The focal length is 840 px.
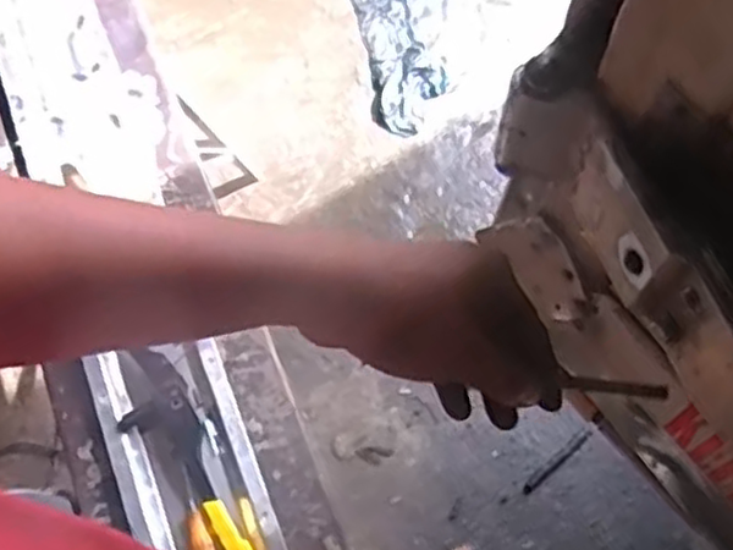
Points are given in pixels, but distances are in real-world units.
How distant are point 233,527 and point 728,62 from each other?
73.9 cm

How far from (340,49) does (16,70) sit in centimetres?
82.0

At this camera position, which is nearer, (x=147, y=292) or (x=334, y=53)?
(x=147, y=292)

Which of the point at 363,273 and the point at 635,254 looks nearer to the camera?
the point at 363,273

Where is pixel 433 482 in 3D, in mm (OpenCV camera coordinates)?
(117, 363, 1463)

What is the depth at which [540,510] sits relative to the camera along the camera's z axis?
4.721 feet

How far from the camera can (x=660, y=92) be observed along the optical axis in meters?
0.43

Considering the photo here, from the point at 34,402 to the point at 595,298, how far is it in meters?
1.20

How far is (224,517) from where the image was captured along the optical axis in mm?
930

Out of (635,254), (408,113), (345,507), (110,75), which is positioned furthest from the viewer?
(408,113)

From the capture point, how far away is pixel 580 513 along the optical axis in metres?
1.44

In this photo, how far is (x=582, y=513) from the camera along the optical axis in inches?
56.58

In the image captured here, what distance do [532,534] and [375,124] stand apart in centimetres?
89.5

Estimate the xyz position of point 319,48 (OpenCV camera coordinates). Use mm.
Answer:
(-105, -505, 1869)

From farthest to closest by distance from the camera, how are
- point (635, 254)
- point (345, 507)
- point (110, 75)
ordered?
1. point (345, 507)
2. point (110, 75)
3. point (635, 254)

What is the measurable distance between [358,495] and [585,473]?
1.325 feet

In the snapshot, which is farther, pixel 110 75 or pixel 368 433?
pixel 368 433

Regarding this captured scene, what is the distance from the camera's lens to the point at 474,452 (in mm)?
1484

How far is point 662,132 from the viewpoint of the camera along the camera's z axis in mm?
450

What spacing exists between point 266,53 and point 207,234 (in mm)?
1536

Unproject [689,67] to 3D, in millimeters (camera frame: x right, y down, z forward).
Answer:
(160, -103, 410)

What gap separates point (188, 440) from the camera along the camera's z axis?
98.7 centimetres

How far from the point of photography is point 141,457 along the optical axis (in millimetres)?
989
